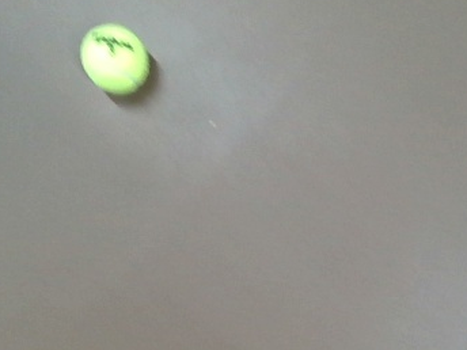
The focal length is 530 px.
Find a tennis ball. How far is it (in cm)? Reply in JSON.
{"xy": [114, 59], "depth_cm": 54.9}
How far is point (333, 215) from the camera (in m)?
0.596
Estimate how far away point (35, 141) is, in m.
0.615
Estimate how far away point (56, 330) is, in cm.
61.8
